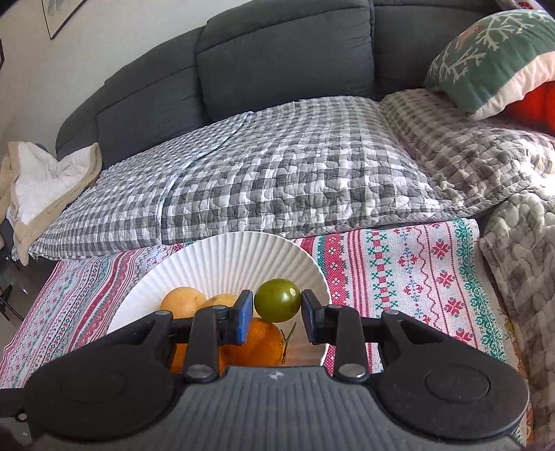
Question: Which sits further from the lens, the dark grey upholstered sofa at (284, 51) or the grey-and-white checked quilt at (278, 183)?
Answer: dark grey upholstered sofa

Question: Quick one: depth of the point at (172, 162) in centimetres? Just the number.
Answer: 48.5

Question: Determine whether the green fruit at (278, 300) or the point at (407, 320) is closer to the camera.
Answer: point at (407, 320)

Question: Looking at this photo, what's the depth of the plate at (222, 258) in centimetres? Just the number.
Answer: 25.6

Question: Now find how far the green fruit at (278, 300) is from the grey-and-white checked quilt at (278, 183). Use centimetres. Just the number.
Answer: 19.3

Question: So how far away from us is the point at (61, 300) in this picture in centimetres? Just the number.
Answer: 34.4

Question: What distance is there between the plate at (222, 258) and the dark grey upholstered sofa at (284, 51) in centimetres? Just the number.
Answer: 63.7

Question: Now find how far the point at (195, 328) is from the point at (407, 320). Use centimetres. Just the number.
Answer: 7.2

